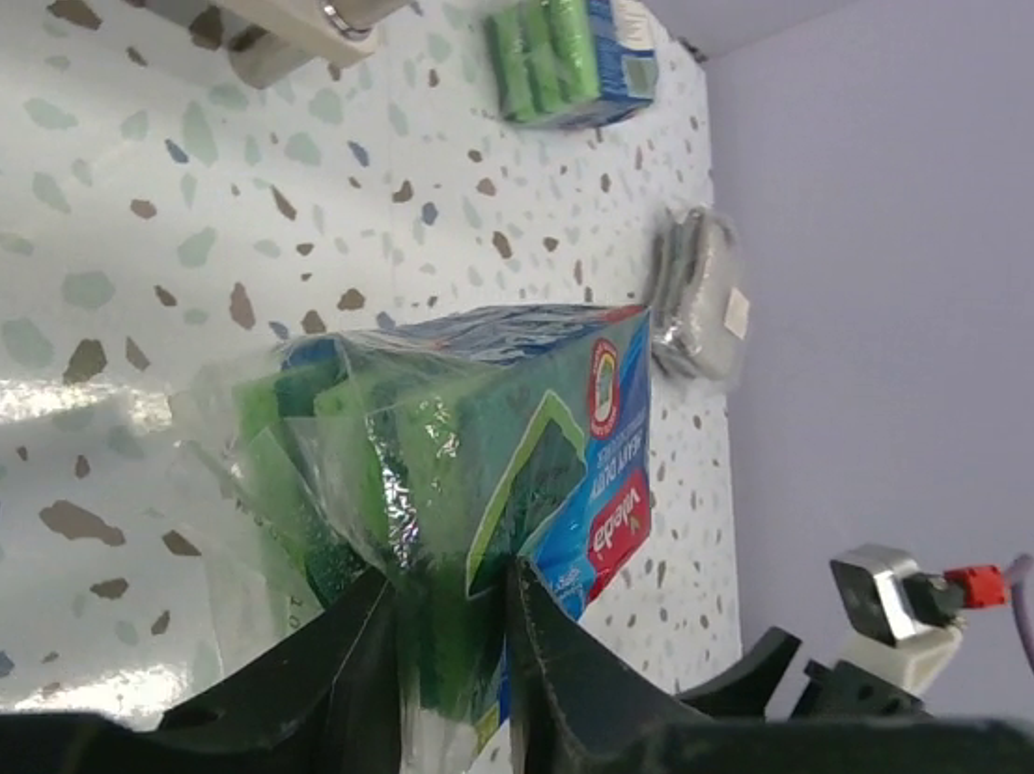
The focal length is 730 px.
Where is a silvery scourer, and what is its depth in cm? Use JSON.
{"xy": [698, 301], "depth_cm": 61.1}
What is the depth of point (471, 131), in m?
0.465
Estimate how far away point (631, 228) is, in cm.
64.2
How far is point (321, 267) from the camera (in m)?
0.360
